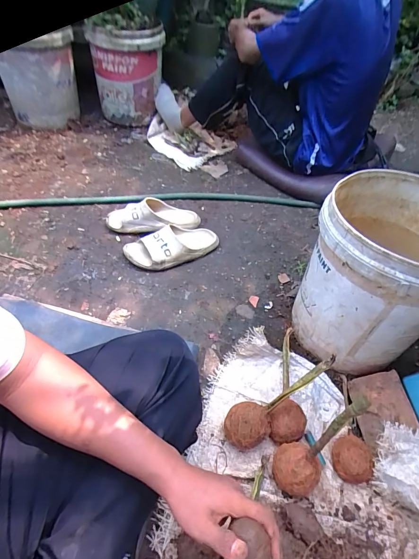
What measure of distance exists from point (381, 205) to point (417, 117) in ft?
5.063

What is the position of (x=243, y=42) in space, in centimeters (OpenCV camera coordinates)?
(11.1, -77.6, 106.3)

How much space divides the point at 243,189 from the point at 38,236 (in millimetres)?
750

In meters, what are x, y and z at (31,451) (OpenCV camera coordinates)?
(-0.226, 0.219, 0.413)

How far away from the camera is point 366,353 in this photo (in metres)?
0.690

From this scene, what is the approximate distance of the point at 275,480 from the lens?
0.578m

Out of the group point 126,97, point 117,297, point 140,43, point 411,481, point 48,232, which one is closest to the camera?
point 411,481

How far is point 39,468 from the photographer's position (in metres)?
0.412

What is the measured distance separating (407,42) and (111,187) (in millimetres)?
2135

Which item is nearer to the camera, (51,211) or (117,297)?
(117,297)

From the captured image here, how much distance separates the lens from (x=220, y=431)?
63.7cm

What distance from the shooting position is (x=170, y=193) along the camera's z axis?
1.150 m

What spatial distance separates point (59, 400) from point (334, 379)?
0.596 metres

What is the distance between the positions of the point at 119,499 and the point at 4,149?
4.443 ft

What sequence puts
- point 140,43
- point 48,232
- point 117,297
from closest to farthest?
point 117,297, point 48,232, point 140,43

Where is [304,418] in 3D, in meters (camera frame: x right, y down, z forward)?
(0.181, 0.265, 0.617)

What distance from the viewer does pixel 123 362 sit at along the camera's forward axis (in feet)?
1.576

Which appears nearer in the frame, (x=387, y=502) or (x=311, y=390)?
(x=387, y=502)

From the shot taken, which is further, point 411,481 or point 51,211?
point 51,211

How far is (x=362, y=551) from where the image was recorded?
1.689 ft

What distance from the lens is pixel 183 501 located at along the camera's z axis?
37.7cm

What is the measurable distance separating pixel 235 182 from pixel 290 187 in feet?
0.718

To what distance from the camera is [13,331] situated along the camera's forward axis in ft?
1.196
